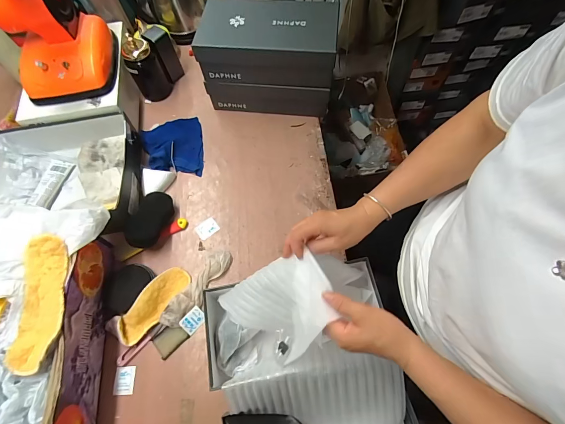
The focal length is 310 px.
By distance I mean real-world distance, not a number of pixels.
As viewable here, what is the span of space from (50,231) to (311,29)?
0.624m

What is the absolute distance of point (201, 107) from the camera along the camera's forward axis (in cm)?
82.8

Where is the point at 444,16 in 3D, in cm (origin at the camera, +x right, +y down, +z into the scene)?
(50.9, -61.2, 96.7)

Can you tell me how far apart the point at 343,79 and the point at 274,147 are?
0.604 metres

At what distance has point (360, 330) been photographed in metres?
0.367

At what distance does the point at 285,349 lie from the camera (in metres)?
0.482

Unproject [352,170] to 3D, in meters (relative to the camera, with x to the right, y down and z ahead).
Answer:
(0.239, -0.142, 1.055)

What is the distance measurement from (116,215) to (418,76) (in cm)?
120.3

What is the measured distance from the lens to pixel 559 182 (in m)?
0.217

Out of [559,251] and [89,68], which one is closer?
[559,251]

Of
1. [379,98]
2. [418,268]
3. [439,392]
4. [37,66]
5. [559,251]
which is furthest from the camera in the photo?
[379,98]

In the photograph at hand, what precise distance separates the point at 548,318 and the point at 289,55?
1.970 ft

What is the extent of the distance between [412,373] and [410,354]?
2.2 cm

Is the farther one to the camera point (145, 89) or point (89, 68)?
point (145, 89)

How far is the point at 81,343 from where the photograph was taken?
1.670 feet

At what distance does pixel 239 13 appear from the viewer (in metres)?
0.653

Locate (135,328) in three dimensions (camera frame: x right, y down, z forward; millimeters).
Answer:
(-276, 218, 577)

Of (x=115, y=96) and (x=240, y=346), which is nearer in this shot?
(x=240, y=346)

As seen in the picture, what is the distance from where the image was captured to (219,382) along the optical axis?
1.693 feet

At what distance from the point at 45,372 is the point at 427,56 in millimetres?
1358

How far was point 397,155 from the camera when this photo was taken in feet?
3.568

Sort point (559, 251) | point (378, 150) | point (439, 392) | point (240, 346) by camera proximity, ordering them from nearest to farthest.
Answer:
point (559, 251) < point (439, 392) < point (240, 346) < point (378, 150)

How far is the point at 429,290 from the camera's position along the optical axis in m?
0.386
